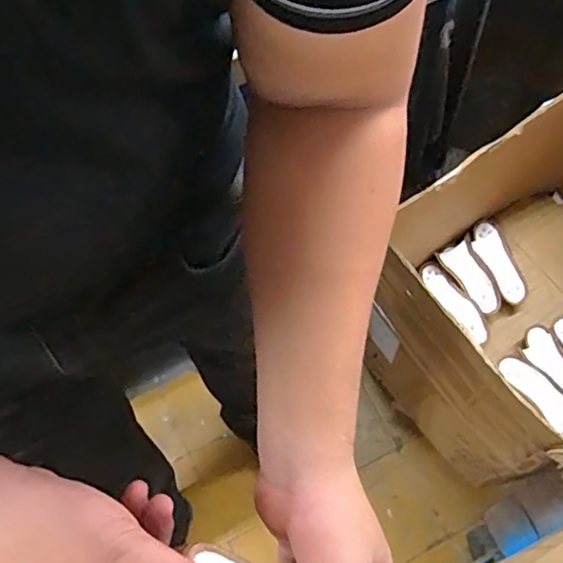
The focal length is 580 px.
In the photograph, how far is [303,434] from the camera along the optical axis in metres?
0.376

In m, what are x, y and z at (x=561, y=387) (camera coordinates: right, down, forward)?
(0.571, 0.216, 1.144)

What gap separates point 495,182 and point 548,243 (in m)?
0.187

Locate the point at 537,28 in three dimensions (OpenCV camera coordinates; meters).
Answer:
(0.839, -0.824, 1.879)

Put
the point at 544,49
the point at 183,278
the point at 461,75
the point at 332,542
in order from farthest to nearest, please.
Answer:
the point at 544,49
the point at 461,75
the point at 183,278
the point at 332,542

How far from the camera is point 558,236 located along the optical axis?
1.311m

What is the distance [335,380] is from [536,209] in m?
1.126

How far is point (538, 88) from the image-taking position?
186.1 cm

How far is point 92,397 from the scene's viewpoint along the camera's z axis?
0.778 m

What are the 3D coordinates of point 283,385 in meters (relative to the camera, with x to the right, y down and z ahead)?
(0.002, 0.070, 0.388)

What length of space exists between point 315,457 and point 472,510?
945 mm

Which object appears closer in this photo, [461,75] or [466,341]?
[466,341]

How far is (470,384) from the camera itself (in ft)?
2.949

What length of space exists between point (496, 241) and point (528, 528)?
0.640m

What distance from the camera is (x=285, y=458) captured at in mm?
384

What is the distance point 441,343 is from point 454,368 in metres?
0.048

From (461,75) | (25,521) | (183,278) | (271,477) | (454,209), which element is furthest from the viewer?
(454,209)

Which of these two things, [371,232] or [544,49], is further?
[544,49]

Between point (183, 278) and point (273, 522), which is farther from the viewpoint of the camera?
point (183, 278)

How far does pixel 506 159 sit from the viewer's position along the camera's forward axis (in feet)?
4.292

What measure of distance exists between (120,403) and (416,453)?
0.682m

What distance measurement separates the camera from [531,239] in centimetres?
131.1

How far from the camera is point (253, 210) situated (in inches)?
15.43
